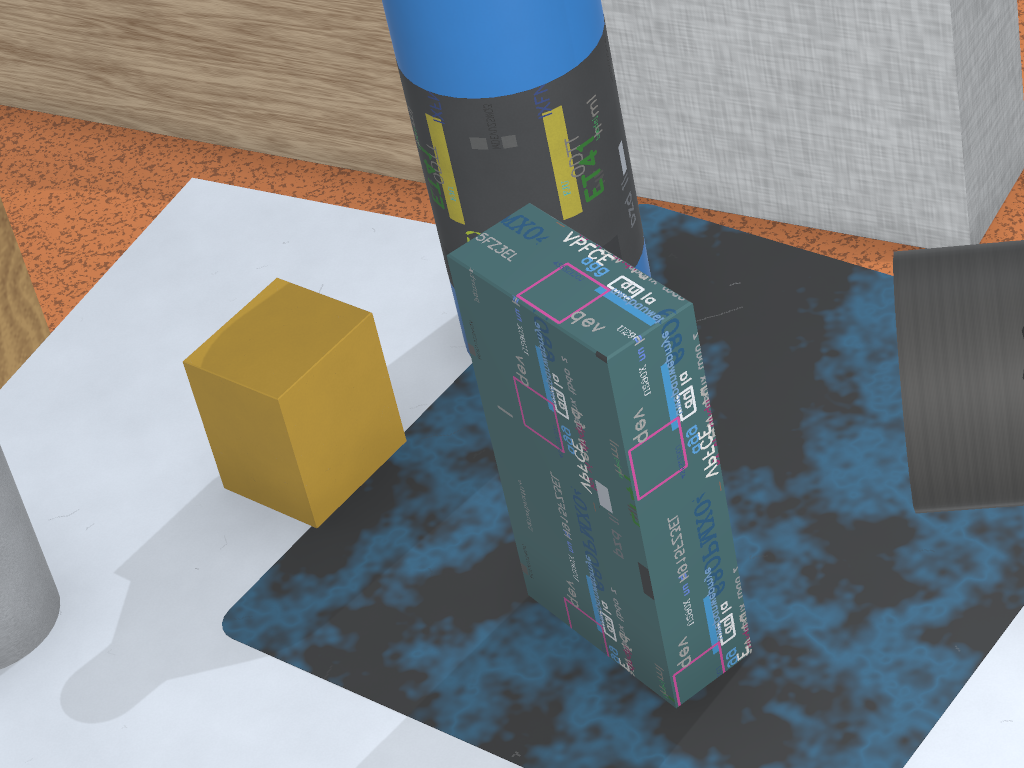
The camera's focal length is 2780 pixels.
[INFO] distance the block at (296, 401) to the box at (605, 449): 193 mm
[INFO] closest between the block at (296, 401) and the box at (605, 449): The box
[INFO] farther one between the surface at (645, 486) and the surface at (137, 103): The surface at (137, 103)
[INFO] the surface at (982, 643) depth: 1062 mm
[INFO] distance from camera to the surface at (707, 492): 1017 mm
